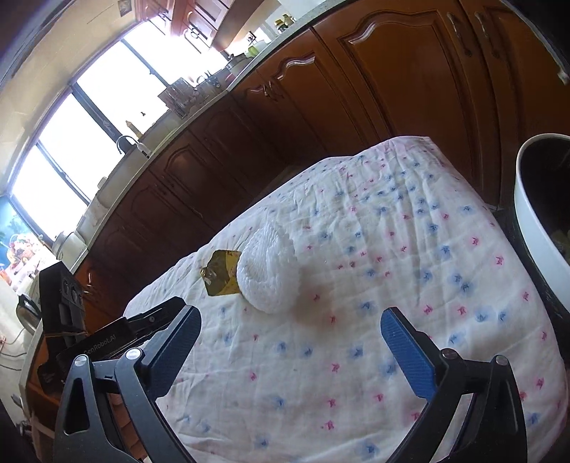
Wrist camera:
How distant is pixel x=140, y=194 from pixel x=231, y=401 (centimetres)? 138.9 cm.
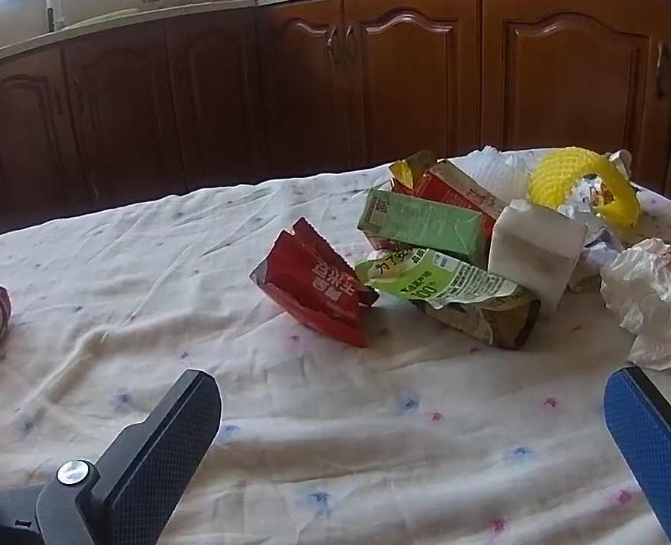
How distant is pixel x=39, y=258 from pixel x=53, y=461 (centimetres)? 32.5 cm.
